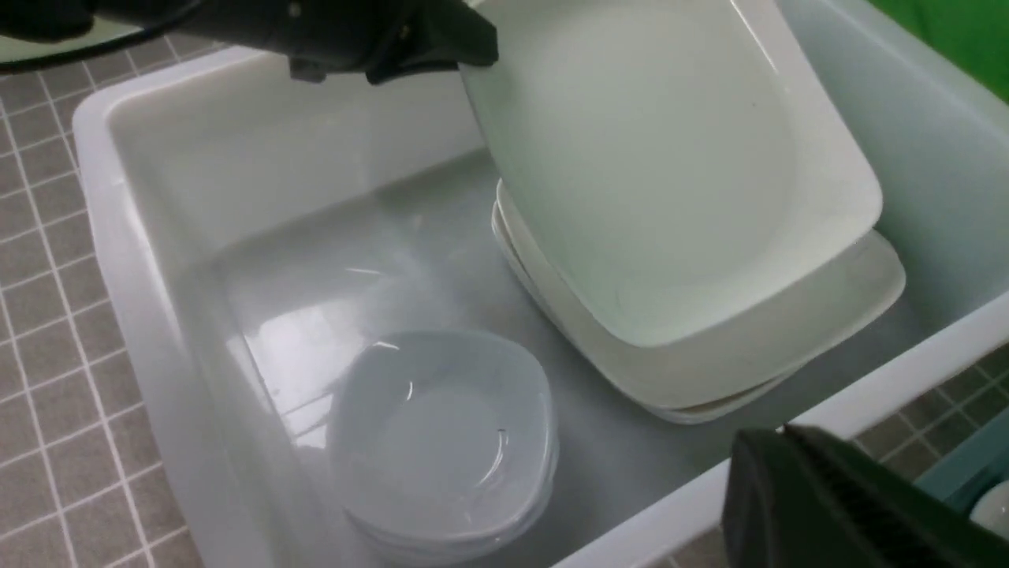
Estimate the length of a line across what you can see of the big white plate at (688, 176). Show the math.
Real size ~ 20.6 cm
Edges: (520, 211), (799, 48)
Size in the image = sqrt((799 - 520)**2 + (211 - 48)**2) = 323 px
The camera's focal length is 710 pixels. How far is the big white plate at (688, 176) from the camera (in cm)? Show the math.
Depth = focal length * real size / size in the image = 710 * 20.6 / 323 = 45.3 cm
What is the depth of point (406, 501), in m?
0.398
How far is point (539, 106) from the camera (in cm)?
43.1
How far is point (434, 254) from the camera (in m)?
0.562
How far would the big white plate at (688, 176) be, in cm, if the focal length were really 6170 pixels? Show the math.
Depth = focal length * real size / size in the image = 6170 * 20.6 / 323 = 393.5 cm
